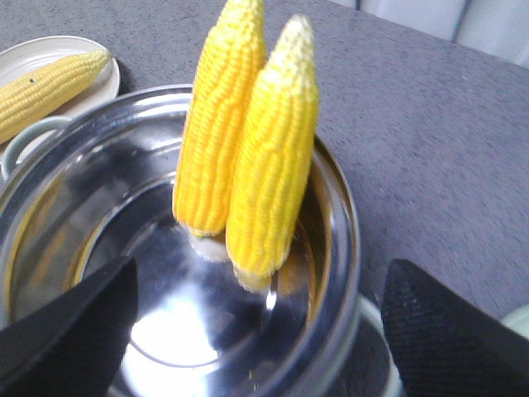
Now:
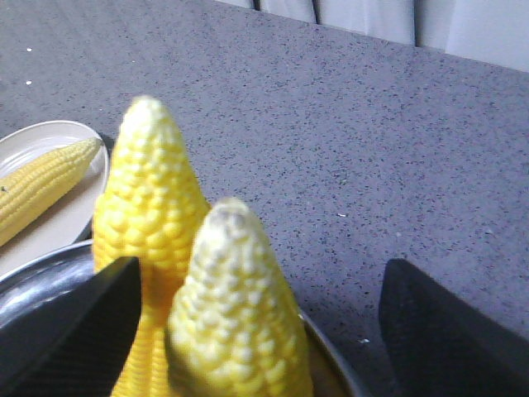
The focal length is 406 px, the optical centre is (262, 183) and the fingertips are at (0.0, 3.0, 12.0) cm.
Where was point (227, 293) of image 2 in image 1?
[299, 52]
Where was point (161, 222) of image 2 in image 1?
[250, 42]
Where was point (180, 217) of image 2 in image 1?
[259, 42]
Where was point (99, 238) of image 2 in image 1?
[215, 50]
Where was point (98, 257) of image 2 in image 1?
[209, 63]
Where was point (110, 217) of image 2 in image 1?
[224, 37]
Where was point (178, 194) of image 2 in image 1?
[258, 30]
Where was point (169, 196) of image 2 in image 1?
[255, 29]
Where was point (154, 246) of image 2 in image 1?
[245, 54]
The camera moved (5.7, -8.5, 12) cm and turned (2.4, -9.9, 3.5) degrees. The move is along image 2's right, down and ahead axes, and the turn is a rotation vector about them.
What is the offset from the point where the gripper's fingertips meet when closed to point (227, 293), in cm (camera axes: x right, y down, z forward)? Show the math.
Same point in image 1: (299, 52)
Lens distortion: small
With the camera's turn undone = (299, 52) rotated by (-2.4, 9.9, -3.5) degrees = (363, 63)
Parallax in y = 63 - 293 = -230 px
Pixels from centre = 63 - 183 = -120 px
Depth = (focal length · move down - pixels from centre · move ahead) / parallax = (406 · (-8.5) - (-120) · 12) / (-230) = (-3451 - (-1440)) / (-230) = -2011 / (-230) = 8.7 cm
Right of the camera = (x - centre x) · depth / focal length = (227 - 262) · 8.7 / 406 = -0.8 cm
Down from the camera = (y - centre y) · depth / focal length = (293 - 183) · 8.7 / 406 = 2.4 cm
Offset = (right, down, depth) - fingertips = (-0.8, 2.4, 8.7) - (0.0, 3.0, 12.0) = (-0.8, -0.6, -3.3) cm
Between the fingers? maybe
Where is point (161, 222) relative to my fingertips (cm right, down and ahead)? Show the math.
Same point in image 1: (250, 42)
Lens distortion: small
With the camera's turn undone = (250, 42) rotated by (-2.4, 9.9, -3.5) degrees = (312, 59)
Parallax in y = 59 - 222 = -163 px
Pixels from centre = 59 - 183 = -124 px
Depth = (focal length · move down - pixels from centre · move ahead) / parallax = (406 · (-8.5) - (-124) · 12) / (-163) = (-3451 - (-1488)) / (-163) = -1963 / (-163) = 12.0 cm
Right of the camera = (x - centre x) · depth / focal length = (161 - 262) · 12.0 / 406 = -3.0 cm
Down from the camera = (y - centre y) · depth / focal length = (222 - 183) · 12.0 / 406 = 1.2 cm
Offset = (right, down, depth) - fingertips = (-3.0, 1.2, 12.0) - (0.0, 3.0, 12.0) = (-3.0, -1.8, 0.0) cm
Between the fingers? maybe
